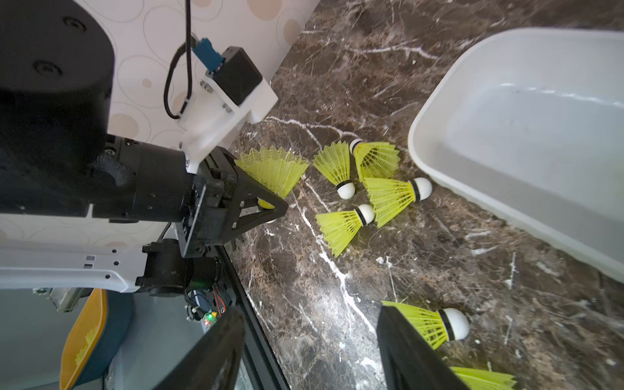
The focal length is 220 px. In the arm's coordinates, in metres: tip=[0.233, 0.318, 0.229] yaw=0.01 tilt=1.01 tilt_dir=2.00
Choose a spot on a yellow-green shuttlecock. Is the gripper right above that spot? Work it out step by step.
Yellow-green shuttlecock: at (391, 194)
Spot straight below the gripper: (405, 306)
Gap right in the picture ≈ 0.006 m, ignoring height (the point only appears left of the landing spot because of the viewpoint)
Gap up in the picture ≈ 0.118 m
Picture right, in the arm's axes = (cos(yaw), sin(yaw)) = (cos(0.01), sin(0.01)) = (1.000, 0.010)
Picture up, in the arm's axes = (-sin(yaw), cos(yaw)) = (-0.010, 1.000)
Move = gap right × picture right + gap up × picture up = 0.006 × (1.000, 0.010) + 0.118 × (-0.010, 1.000) = (0.005, 0.118) m
Goal = tip + move = (0.233, 0.318) + (0.005, 0.118) = (0.238, 0.436) m
Distance to move = √(0.005² + 0.118²) = 0.118 m
Lined up (within 0.02 m)? 0.118 ≥ 0.02, so no
